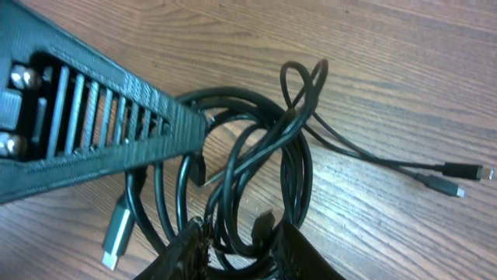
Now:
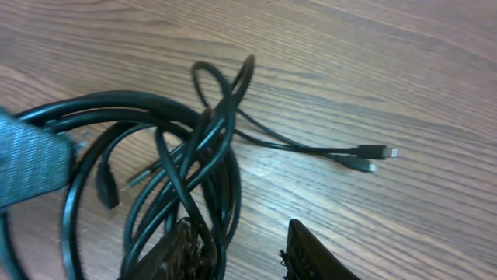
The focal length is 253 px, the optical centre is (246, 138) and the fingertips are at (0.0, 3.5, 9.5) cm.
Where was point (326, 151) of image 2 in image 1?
[404, 165]
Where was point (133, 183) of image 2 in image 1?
[213, 180]
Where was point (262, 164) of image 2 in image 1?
[332, 170]
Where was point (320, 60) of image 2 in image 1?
[400, 69]
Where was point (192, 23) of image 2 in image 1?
[270, 34]
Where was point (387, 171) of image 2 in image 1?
[474, 191]
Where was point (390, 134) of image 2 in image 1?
[481, 151]
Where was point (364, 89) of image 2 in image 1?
[450, 100]
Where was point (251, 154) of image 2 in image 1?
[322, 160]
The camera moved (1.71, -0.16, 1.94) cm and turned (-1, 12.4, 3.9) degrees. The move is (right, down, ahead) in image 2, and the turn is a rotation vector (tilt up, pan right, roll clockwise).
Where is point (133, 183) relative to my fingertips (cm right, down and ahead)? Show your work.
Same point in image 1: (213, 180)
Lens distortion: small
With the camera's turn undone = (213, 180) rotated by (1, -12.4, -3.9) degrees = (158, 182)
Shift in x = 158 - 133 = 25 px
Pixels from centre = 158 - 246 = -88 px
Depth = (focal length * move right - pixels from centre * move ahead) / shift = (253 * 1.71 - (-88) * 1.94) / 25 = (432.63 - (-170.72)) / 25 = 603.35 / 25 = 24.1 cm
Right of the camera = (x - centre x) * depth / focal length = (133 - 246) * 24.1 / 253 = -10.8 cm
Down from the camera = (y - centre y) * depth / focal length = (183 - 138) * 24.1 / 253 = 4.3 cm
From the fingertips = (right, down, depth) - fingertips = (-10.8, 4.3, 24.1) - (0.0, 3.5, 9.5) = (-10.8, 0.8, 14.6) cm
Would the fingertips close on that exact spot? no
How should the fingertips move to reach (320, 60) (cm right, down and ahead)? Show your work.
Same point in image 1: (400, 69)
Lens distortion: small
With the camera's turn undone = (400, 69) rotated by (1, -12.4, -3.9) degrees = (329, 63)
Shift in x = 329 - 320 = 9 px, too small to triangulate
Depth by eye ~ 28.2 cm
Right of the camera = (x - centre x) * depth / focal length = (320 - 246) * 28.2 / 253 = 8.2 cm
Down from the camera = (y - centre y) * depth / focal length = (60 - 138) * 28.2 / 253 = -8.7 cm
From the fingertips = (right, down, depth) - fingertips = (8.2, -8.7, 28.2) - (0.0, 3.5, 9.5) = (8.2, -12.2, 18.7) cm
Would the fingertips close on that exact spot? no
